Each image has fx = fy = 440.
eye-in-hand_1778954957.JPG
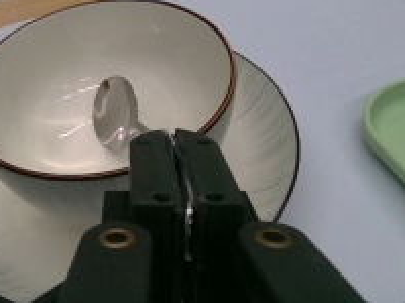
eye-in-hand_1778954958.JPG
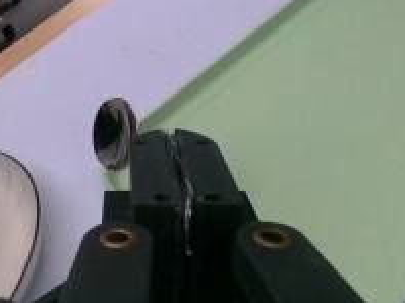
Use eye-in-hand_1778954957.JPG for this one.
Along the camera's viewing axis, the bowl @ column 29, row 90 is 20.1 cm out.
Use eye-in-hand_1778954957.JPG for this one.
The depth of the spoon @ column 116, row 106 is 20.4 cm.
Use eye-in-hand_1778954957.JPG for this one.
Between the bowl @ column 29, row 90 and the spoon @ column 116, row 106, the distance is 4.3 cm.
